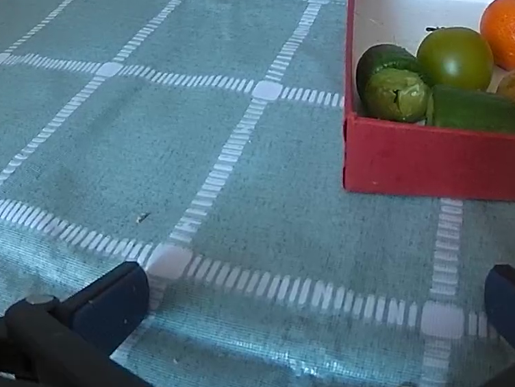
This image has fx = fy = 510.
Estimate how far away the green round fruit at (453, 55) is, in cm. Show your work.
Actual size ≈ 3.3 cm
Edge pixels: (418, 49), (493, 63)
Size in pixels = √((493 − 418)² + (63 − 49)²) = 76 px
Distance from the camera = focal length × actual size ÷ size in pixels = 510 × 3.3 ÷ 76 = 22.1 cm
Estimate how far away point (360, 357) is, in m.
0.135
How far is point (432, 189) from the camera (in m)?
0.178
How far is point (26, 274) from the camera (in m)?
0.153
